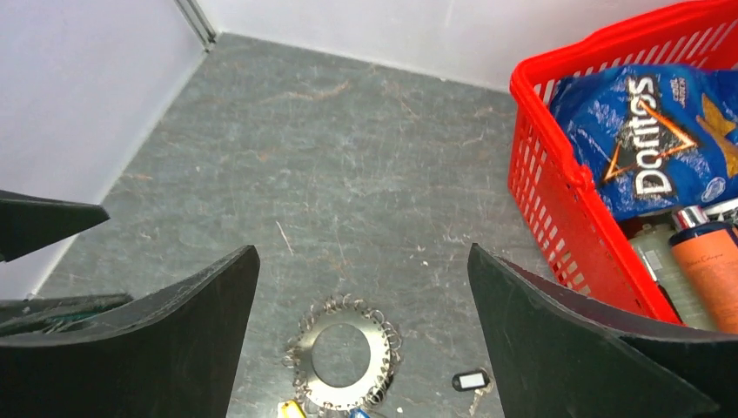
closer: pixel (508, 313) or pixel (136, 249): pixel (508, 313)
more distant of pixel (326, 330) / pixel (97, 242): pixel (97, 242)
camera proximity pixel (89, 217) vs pixel (426, 40): pixel (89, 217)
